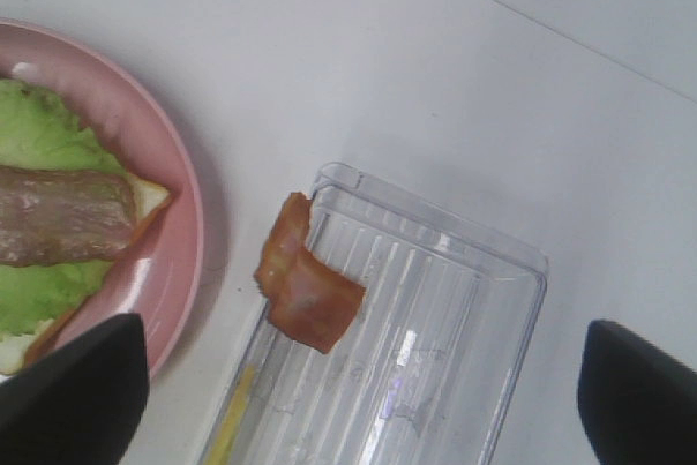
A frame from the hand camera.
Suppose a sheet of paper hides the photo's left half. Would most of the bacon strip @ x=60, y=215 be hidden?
yes
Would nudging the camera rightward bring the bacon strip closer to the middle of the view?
no
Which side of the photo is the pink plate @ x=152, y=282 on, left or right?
left
